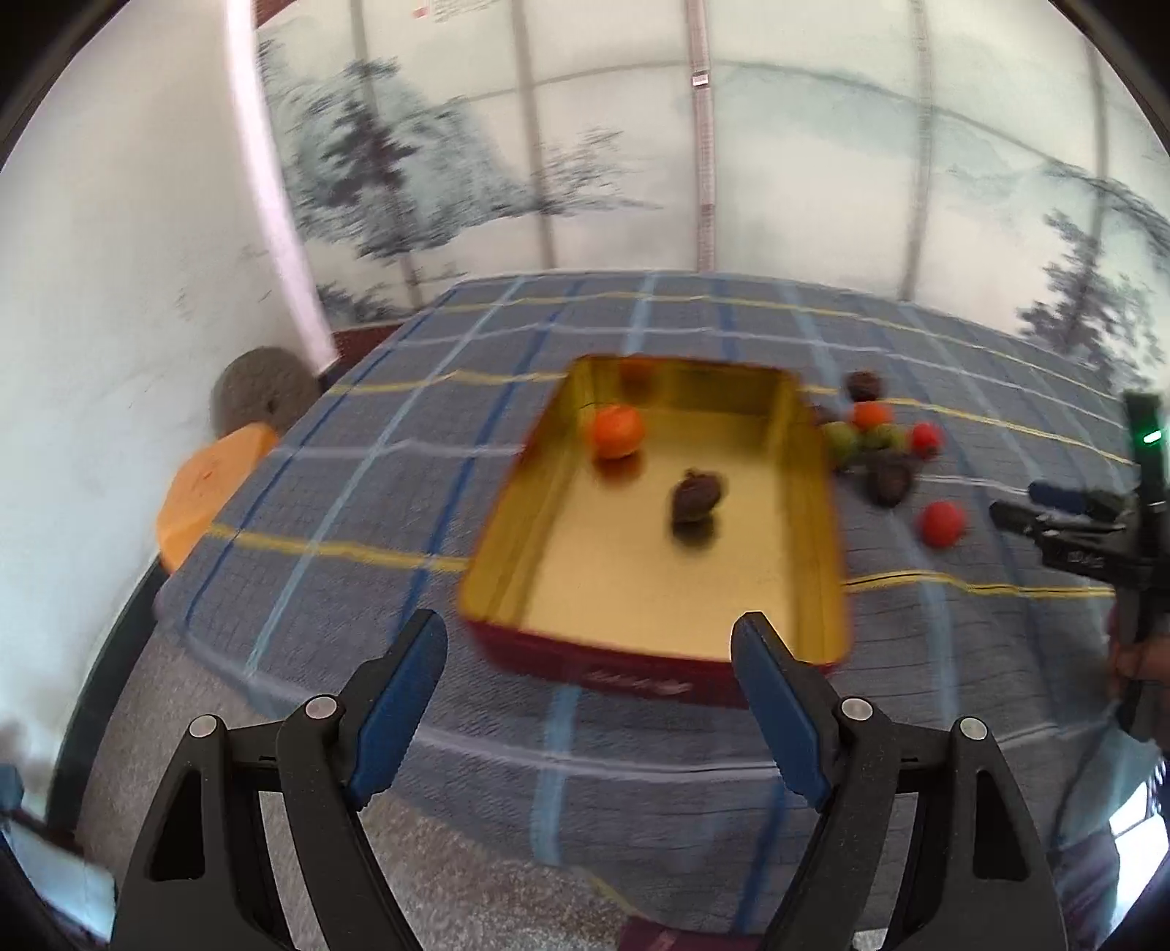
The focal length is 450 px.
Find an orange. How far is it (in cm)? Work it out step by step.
Position in the image: (619, 431)
Endpoints: (591, 431), (645, 431)
Size in pixels = 645 - 591 = 54 px
True size ≈ 3.8 cm
Distance from the camera = focal length × true size / size in pixels = 450 × 3.8 / 54 = 31.7 cm
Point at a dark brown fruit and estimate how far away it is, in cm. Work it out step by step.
Position in the image: (700, 490)
Endpoints: (696, 521), (699, 471)
Size in pixels = √((699 - 696)² + (521 - 471)²) = 50 px
True size ≈ 3.1 cm
Distance from the camera = focal length × true size / size in pixels = 450 × 3.1 / 50 = 27.9 cm
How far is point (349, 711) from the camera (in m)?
0.07
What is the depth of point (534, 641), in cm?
18.0
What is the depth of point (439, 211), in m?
1.11
